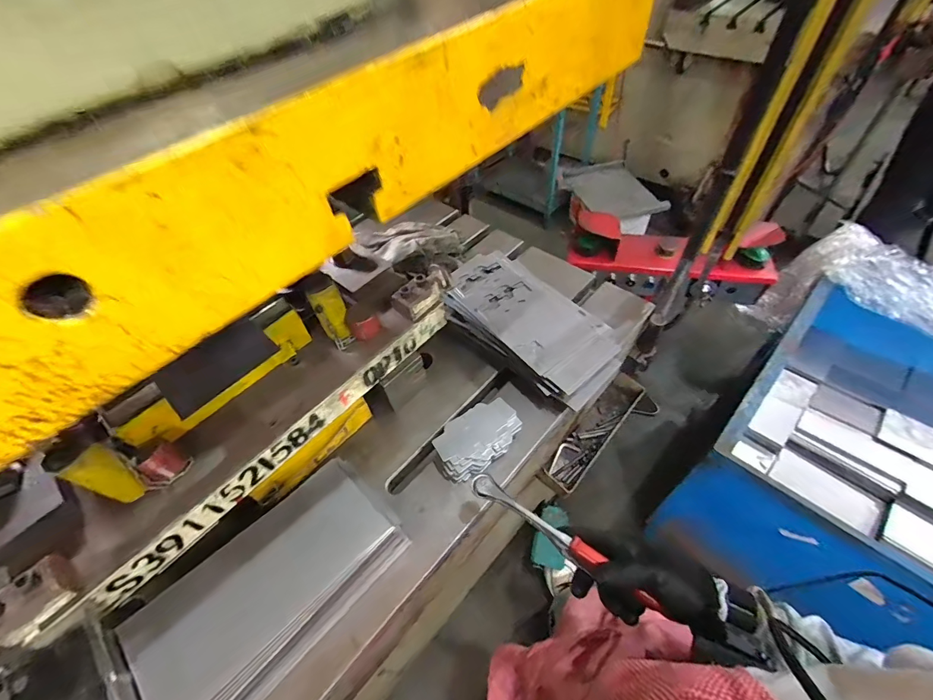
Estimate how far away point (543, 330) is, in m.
0.655
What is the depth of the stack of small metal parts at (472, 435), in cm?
58.0
